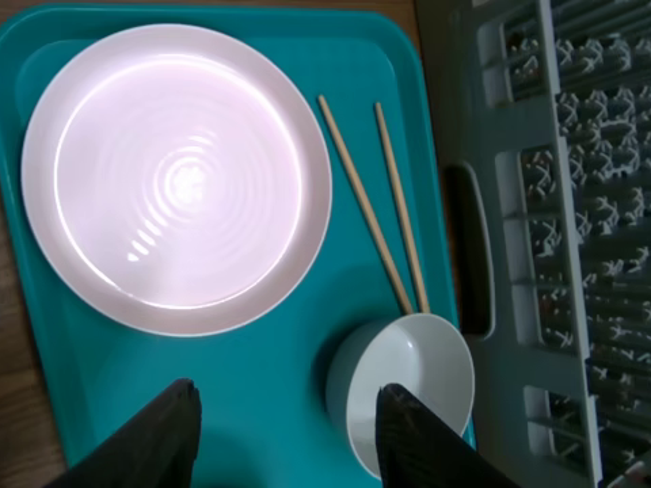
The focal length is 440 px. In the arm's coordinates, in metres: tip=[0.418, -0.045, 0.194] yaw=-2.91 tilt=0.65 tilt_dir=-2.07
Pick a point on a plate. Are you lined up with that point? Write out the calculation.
Plate: at (175, 167)
Going straight down, the gripper lands at: (146, 302)
Offset right in the image ~ 0.017 m
Offset up in the image ~ 0.084 m
Image right, in the arm's axes = (cos(yaw), sin(yaw)) = (cos(-2.91), sin(-2.91)) = (-0.973, -0.230)
Image up, in the arm's axes = (-sin(yaw), cos(yaw)) = (0.230, -0.973)
Move = offset right * image right + offset up * image up = 0.017 * (-0.973, -0.230) + 0.084 * (0.230, -0.973) = (0.003, -0.086) m
Goal = tip + move = (0.418, -0.045) + (0.003, -0.086) = (0.421, -0.131) m
Distance to move = sqrt(0.003**2 + (-0.086)**2) = 0.086 m
Lined up (within 0.02 m)? 0.086 >= 0.02, so no
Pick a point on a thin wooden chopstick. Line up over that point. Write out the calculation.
Thin wooden chopstick: at (323, 103)
Going straight down, the gripper lands at: (146, 302)
Offset right in the image ~ 0.126 m
Offset up in the image ~ 0.142 m
Image right, in the arm's axes = (cos(yaw), sin(yaw)) = (cos(-2.91), sin(-2.91)) = (-0.973, -0.230)
Image up, in the arm's axes = (-sin(yaw), cos(yaw)) = (0.230, -0.973)
Move = offset right * image right + offset up * image up = 0.126 * (-0.973, -0.230) + 0.142 * (0.230, -0.973) = (-0.090, -0.167) m
Goal = tip + move = (0.418, -0.045) + (-0.090, -0.167) = (0.328, -0.212) m
Distance to move = sqrt((-0.090)**2 + (-0.167)**2) = 0.190 m
Lined up before the move (within 0.02 m)? 0.190 >= 0.02, so no
